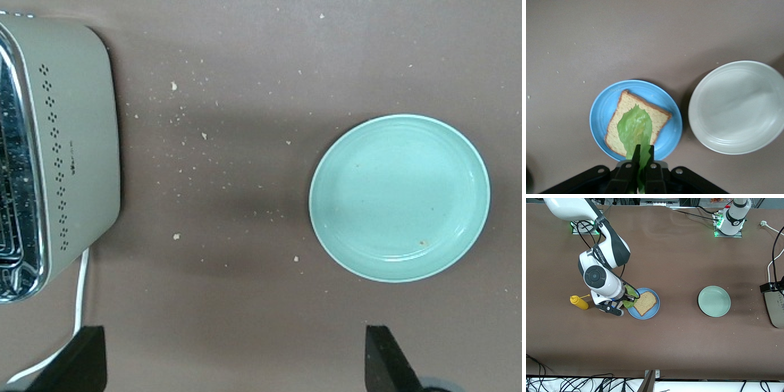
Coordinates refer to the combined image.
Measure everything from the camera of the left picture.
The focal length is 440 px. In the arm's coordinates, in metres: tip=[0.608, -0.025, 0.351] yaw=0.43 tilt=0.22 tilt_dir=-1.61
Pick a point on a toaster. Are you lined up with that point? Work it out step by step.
Toaster: pixel (68, 165)
Spot straight below the gripper: (286, 134)
Offset right in the image ≈ -0.190 m
Offset up in the image ≈ 0.000 m
Image right, in the arm's axes = (cos(yaw), sin(yaw)) = (cos(0.43), sin(0.43)) = (0.909, 0.417)
Image up, in the arm's axes = (-sin(yaw), cos(yaw)) = (-0.417, 0.909)
Move = offset right × image right + offset up × image up = -0.190 × (0.909, 0.417) + 0.000 × (-0.417, 0.909) = (-0.173, -0.079) m
New position = tip + move = (0.608, -0.025) + (-0.173, -0.079) = (0.435, -0.104) m
Length of the move = √((-0.173)² + (-0.079)²) = 0.190 m
Lined up (within 0.02 m)? 0.190 ≥ 0.02, so no
